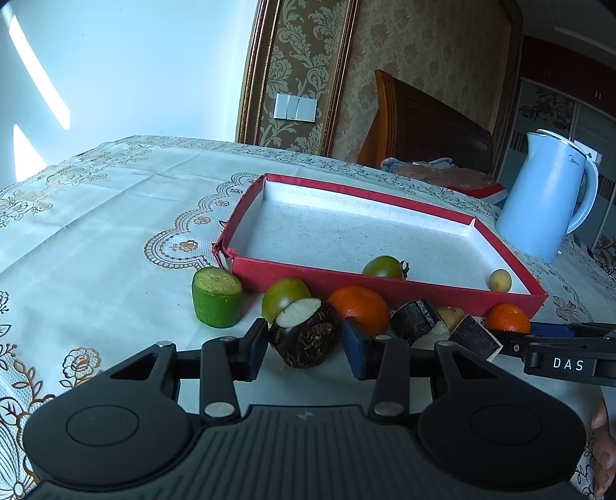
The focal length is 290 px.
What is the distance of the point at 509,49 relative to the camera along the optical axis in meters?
1.699

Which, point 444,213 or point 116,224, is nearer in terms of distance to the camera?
point 116,224

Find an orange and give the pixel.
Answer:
(360,310)

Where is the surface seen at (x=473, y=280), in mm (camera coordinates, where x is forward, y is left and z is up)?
(284, -189, -28)

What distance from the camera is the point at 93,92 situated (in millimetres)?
567

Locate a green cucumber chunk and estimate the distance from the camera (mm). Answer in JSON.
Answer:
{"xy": [217, 298], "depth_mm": 165}

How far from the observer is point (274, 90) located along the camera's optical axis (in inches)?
33.44

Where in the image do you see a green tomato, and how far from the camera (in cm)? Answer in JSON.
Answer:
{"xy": [383, 267], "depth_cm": 21.9}

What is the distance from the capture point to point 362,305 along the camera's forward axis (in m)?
0.174

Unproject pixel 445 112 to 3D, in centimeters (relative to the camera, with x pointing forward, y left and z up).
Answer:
(147.8, -87.1, 89.4)

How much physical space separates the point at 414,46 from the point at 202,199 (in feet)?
4.895

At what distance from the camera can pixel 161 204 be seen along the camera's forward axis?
0.310 meters

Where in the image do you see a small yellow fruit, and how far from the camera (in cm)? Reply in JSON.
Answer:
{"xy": [499, 280], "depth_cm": 26.1}

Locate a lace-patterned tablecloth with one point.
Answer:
(96,215)

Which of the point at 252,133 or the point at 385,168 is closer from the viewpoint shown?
the point at 252,133

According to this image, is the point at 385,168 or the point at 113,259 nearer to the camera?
the point at 113,259

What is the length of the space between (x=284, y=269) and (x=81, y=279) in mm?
165

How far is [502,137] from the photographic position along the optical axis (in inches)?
94.46

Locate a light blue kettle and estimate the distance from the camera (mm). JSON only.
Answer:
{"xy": [546, 196], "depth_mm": 370}

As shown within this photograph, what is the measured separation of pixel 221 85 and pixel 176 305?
83.0 centimetres

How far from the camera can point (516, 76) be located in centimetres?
201.4

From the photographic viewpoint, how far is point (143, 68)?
616 millimetres

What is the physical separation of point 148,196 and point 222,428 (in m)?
0.347
